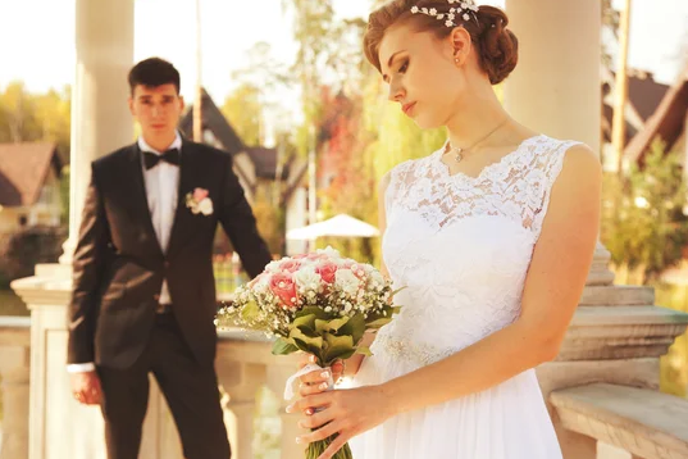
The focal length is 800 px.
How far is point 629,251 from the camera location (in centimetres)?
2184

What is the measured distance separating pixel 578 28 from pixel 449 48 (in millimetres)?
1503

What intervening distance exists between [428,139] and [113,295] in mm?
19320

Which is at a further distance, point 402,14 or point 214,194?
point 214,194

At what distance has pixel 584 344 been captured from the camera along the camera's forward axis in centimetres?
297

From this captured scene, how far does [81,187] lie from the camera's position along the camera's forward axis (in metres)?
4.28

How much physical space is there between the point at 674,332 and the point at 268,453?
39.3ft

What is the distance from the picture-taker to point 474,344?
71.6 inches

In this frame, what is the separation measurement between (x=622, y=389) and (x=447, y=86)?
1515mm

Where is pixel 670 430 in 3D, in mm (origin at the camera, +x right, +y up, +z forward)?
(897, -551, 2214)

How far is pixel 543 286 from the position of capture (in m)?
1.76

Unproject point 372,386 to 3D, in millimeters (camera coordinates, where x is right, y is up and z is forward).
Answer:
(63, -354, 1805)

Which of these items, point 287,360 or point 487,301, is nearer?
point 487,301

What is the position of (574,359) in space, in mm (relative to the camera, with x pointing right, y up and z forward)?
(852, -481, 2975)

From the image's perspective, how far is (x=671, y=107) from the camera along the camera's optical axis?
2797cm

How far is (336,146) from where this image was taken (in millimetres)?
30213

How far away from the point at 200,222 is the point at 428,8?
1812 mm

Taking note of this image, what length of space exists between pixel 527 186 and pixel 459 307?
0.33 meters

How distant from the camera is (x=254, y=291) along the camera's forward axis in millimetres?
1842

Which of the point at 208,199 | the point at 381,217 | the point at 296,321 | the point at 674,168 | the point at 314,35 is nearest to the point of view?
the point at 296,321

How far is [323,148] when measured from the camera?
3230 cm

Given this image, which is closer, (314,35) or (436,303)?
(436,303)

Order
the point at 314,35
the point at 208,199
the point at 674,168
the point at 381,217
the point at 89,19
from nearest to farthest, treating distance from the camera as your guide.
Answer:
the point at 381,217
the point at 208,199
the point at 89,19
the point at 674,168
the point at 314,35
